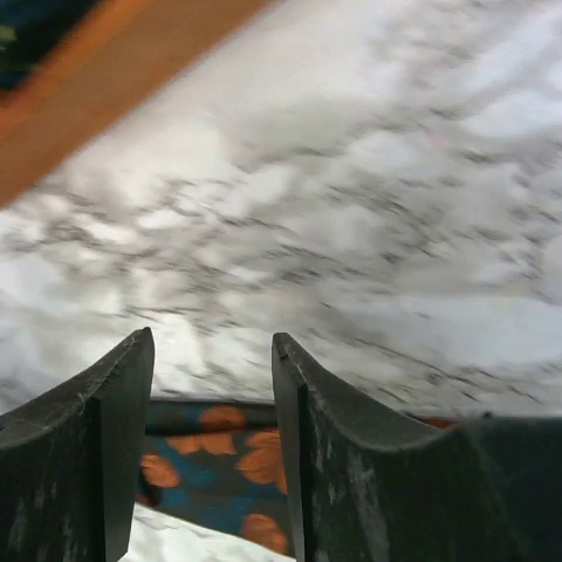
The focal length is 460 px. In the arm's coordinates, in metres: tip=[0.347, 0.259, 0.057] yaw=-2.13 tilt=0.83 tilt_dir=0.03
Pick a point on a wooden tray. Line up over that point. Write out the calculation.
Wooden tray: at (143, 38)
Going straight down, the gripper lands at: (267, 314)
Error right in the image: about -0.024 m
Error up in the image: about 0.096 m
Image right, in the arm's axes = (cos(yaw), sin(yaw)) = (cos(-2.13), sin(-2.13)) = (-0.531, -0.848)
Image up, in the arm's axes = (-sin(yaw), cos(yaw)) = (0.848, -0.531)
Move = error right * image right + error up * image up = -0.024 * (-0.531, -0.848) + 0.096 * (0.848, -0.531) = (0.094, -0.031) m
Target = tip + move = (0.347, 0.259) + (0.094, -0.031) = (0.441, 0.228) m
Length of the move = sqrt(0.094^2 + (-0.031)^2) = 0.099 m
Lined up to begin with (within 0.02 m)? 0.099 >= 0.02, so no
